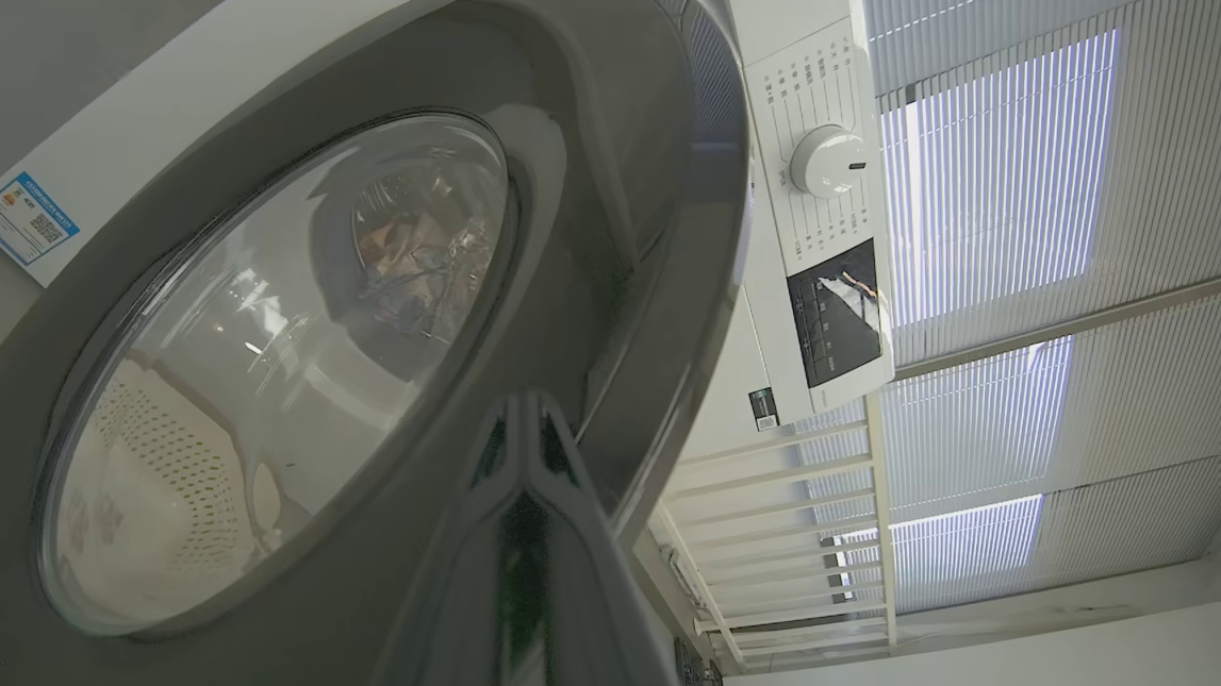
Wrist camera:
[INFO] the white control knob at [830, 153] - width (centimeters): 5.1
[INFO] the white control knob at [830, 153] observed depth (centimeters): 36.9
